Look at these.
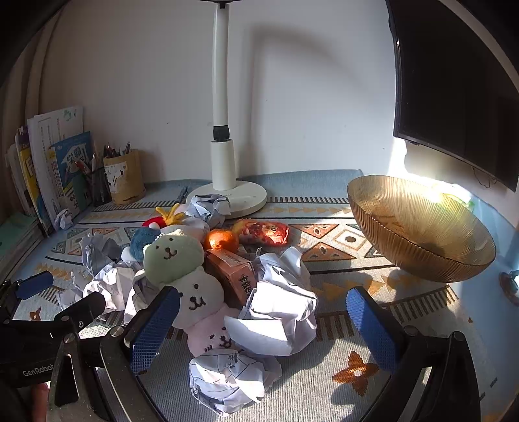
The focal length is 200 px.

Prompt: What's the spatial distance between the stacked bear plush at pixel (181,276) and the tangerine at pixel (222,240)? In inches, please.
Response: Approx. 2.8 in

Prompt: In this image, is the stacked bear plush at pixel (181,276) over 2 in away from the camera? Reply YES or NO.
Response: YES

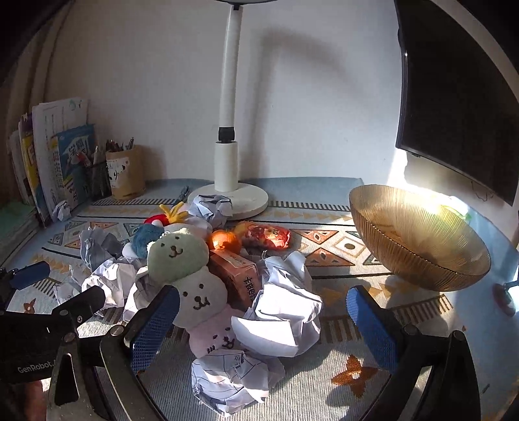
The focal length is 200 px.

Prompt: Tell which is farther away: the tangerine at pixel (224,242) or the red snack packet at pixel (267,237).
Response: The red snack packet

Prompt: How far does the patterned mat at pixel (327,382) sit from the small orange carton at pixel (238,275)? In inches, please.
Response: Approx. 4.7 in

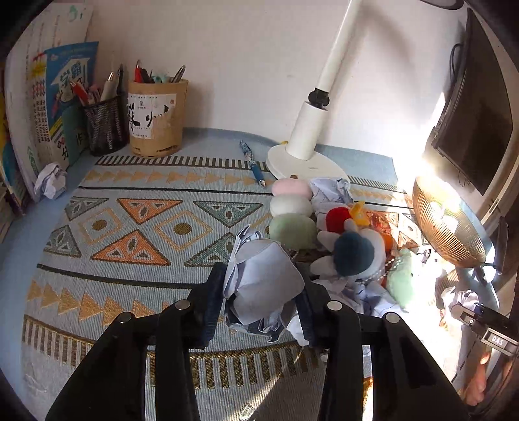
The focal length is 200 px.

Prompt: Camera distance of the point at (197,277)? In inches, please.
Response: Approx. 6.5 in

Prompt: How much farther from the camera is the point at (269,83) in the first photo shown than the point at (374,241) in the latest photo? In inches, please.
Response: 7.6 in

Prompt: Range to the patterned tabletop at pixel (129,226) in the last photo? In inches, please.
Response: Approx. 7.1 in

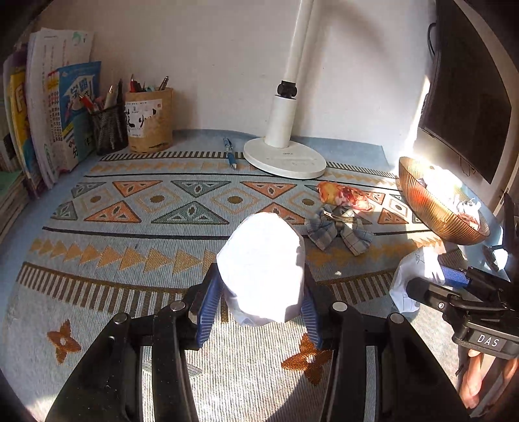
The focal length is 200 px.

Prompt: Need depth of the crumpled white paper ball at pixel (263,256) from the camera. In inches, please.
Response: Approx. 4.0 in

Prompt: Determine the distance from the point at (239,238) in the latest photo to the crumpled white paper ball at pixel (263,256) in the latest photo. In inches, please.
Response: Approx. 0.8 in

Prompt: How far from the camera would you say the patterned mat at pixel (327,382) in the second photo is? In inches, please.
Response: Approx. 4.8 in

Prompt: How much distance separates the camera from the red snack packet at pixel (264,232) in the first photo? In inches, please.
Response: Approx. 10.4 in

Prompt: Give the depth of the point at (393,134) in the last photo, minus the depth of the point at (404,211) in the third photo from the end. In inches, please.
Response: 4.5 in

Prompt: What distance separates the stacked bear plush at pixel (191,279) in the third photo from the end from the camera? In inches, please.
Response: Approx. 5.5 in

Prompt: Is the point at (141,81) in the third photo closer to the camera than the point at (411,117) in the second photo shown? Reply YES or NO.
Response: YES

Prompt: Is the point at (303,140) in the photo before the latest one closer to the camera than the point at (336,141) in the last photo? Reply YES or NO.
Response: YES

